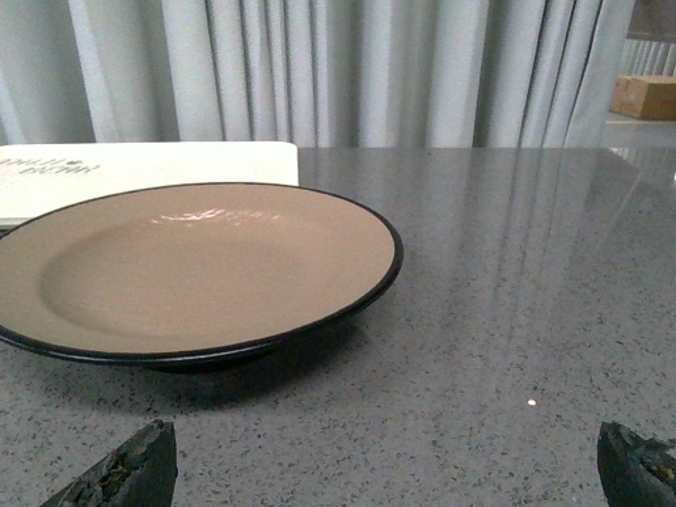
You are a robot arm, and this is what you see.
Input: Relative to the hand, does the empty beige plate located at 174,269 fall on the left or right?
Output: Hmm, left.
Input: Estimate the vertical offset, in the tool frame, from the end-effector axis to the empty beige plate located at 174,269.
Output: You'd move 0.067 metres down.
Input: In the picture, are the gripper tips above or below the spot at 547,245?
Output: In the picture, the gripper tips are below the spot at 547,245.
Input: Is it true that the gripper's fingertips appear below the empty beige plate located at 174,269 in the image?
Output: Yes.
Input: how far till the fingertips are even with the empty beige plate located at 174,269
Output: 0.225 metres more.
